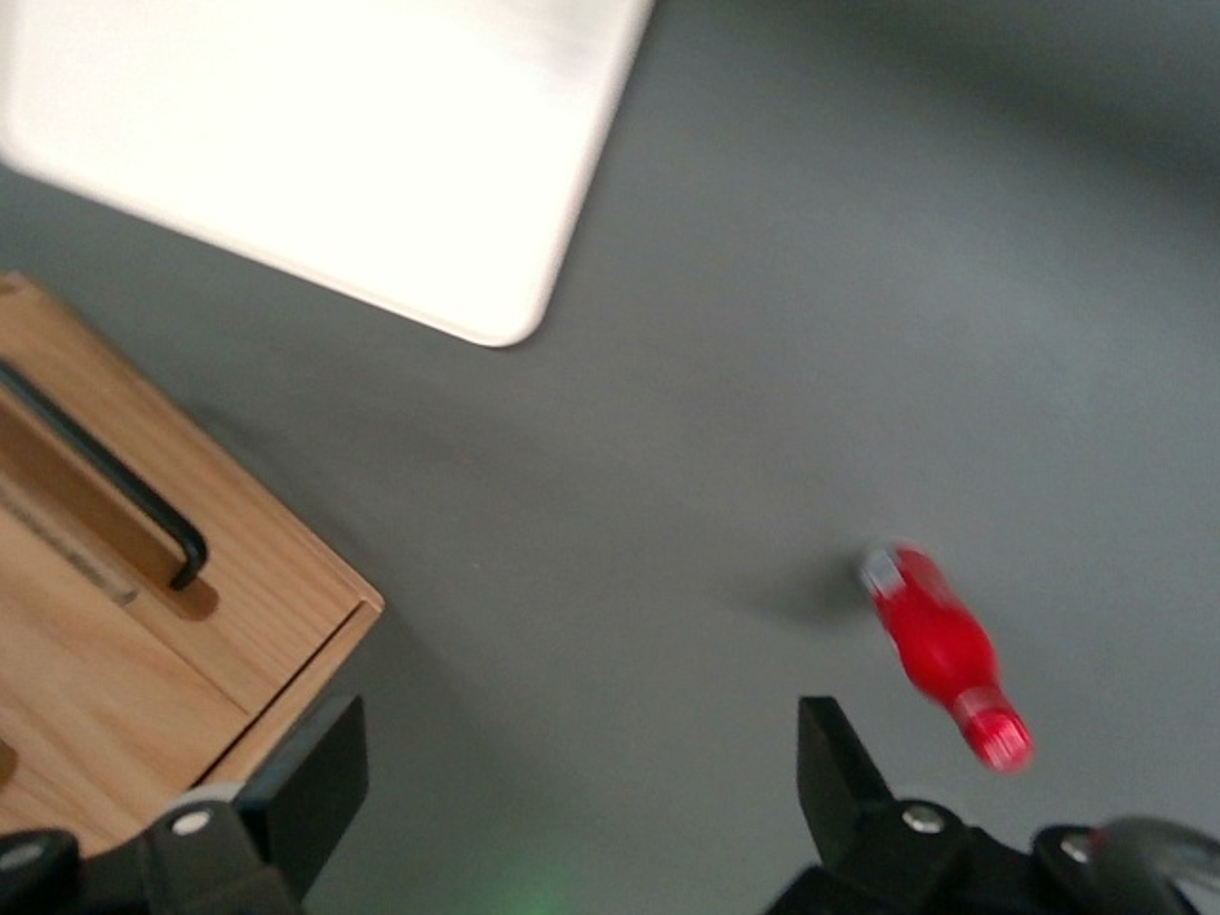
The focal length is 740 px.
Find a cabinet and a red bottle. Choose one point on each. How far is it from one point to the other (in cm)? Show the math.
Cabinet: pixel (174, 650), depth ≈ 39.5 cm
Red bottle: pixel (938, 650), depth ≈ 40.5 cm
Gap in the image plane ≈ 41.8 cm
Depth gap = 40.5 - 39.5 = 1.0 cm
Straight-line distance = √(gap in the image plane² + depth gap²) = √(41.8² + 1.0²) = 41.8 cm
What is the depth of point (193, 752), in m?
0.362
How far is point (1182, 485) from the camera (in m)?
0.500
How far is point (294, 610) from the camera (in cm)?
48.6
